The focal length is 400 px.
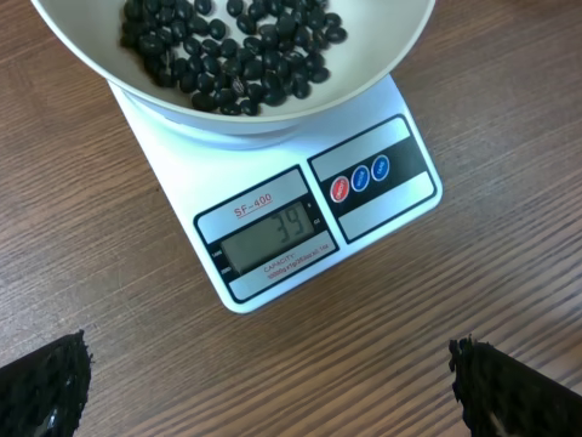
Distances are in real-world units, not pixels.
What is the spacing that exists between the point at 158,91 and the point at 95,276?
111 mm

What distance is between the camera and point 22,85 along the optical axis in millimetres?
225

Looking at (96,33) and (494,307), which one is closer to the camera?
(96,33)

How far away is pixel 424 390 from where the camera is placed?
0.252m

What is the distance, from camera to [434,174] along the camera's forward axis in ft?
0.807

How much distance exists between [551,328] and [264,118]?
25.4 centimetres

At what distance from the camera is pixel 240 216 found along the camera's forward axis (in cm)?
21.9

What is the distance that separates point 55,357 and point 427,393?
0.235 m

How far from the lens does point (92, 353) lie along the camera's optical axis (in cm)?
21.9

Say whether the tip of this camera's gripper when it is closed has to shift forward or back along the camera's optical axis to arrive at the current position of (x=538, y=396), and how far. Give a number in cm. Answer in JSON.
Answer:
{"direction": "back", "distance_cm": 2.4}

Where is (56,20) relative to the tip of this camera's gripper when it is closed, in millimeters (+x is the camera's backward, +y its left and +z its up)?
(-40, 79, 104)

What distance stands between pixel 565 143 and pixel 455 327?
0.157 m

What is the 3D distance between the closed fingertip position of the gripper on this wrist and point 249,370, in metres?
0.152

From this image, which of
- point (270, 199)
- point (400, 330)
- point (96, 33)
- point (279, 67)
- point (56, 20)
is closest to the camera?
point (56, 20)

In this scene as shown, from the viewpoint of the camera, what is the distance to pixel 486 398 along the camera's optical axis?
8.8 cm

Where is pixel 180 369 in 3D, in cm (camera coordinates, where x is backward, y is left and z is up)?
(-22.7, 6.5, -8.8)

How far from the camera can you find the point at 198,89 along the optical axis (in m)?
0.199

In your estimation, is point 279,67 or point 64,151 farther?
point 64,151

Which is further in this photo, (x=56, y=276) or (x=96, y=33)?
(x=56, y=276)

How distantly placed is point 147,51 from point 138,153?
64mm

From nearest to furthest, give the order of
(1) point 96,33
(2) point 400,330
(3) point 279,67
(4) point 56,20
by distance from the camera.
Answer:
(4) point 56,20
(1) point 96,33
(3) point 279,67
(2) point 400,330

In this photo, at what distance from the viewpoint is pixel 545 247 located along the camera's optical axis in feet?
0.907

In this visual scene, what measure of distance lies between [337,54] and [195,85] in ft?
0.254

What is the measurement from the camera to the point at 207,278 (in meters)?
0.234

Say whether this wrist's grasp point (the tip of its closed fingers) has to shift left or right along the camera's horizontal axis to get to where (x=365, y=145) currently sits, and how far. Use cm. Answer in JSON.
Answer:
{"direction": "right", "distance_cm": 4.8}

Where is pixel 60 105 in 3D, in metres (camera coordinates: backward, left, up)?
(-0.228, 0.137, 0.067)

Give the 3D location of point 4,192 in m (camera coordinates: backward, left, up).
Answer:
(-0.218, 0.163, 0.015)
